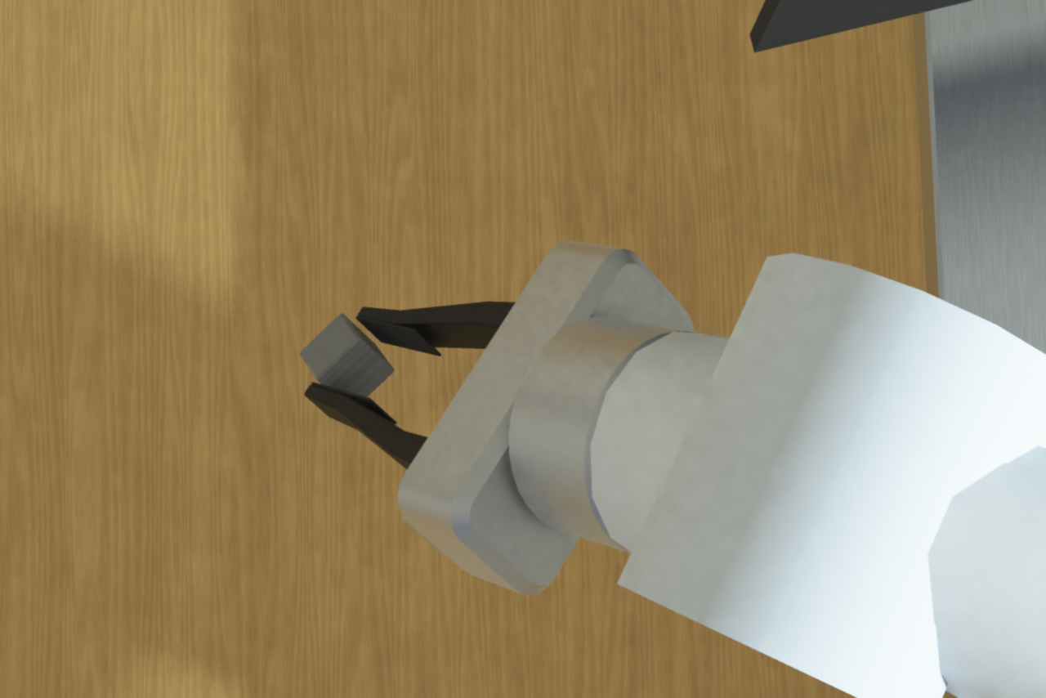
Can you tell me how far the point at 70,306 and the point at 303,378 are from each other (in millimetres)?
204

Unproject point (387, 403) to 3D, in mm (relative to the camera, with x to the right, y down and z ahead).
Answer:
(-112, 45, 1515)

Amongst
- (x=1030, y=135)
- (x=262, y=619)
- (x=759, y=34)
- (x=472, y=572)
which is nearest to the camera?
(x=472, y=572)

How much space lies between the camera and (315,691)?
58.73 inches

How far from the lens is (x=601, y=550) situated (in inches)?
59.18

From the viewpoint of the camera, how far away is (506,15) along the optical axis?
154.8 centimetres

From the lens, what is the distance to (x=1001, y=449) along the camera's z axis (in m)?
0.496

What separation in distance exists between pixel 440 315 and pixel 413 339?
0.022 meters

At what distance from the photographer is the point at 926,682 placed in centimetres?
49.8

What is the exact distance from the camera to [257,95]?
1.541 m

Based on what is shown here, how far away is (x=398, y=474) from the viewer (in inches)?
59.42

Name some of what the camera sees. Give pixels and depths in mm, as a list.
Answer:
- cube (346, 359): 711 mm

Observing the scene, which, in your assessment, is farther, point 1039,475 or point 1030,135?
point 1030,135

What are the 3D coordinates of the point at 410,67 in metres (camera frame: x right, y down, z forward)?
(-0.095, -0.238, 1.543)

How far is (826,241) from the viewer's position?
1529 millimetres

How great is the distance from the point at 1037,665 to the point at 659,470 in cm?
12.1

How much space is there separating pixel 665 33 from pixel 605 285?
966mm
